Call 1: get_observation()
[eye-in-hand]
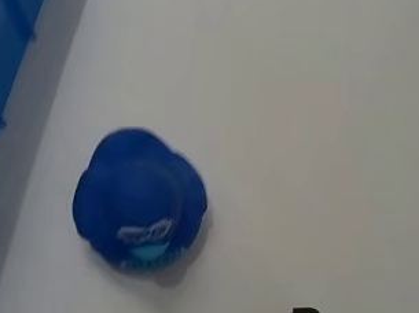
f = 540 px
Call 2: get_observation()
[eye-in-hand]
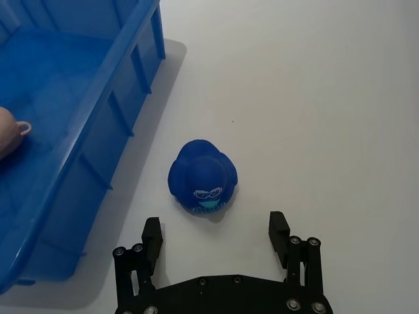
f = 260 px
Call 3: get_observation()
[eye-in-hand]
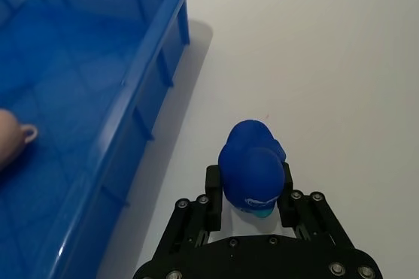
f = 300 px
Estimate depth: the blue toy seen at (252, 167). 148 millimetres
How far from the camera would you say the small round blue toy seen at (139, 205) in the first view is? 166 millimetres
